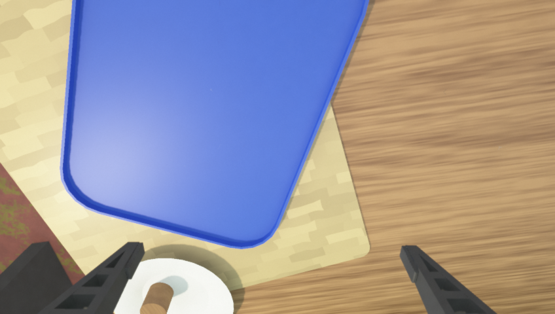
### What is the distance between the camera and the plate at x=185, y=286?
about 39.8 cm

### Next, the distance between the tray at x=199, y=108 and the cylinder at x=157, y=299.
about 22.2 cm

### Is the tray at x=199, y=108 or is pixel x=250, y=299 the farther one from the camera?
pixel x=250, y=299

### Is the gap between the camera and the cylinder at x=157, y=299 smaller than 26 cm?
no

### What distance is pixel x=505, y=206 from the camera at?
about 36.1 cm

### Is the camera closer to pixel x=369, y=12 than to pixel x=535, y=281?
yes

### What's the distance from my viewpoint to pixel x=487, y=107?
about 31.5 cm

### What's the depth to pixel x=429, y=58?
about 29.6 cm

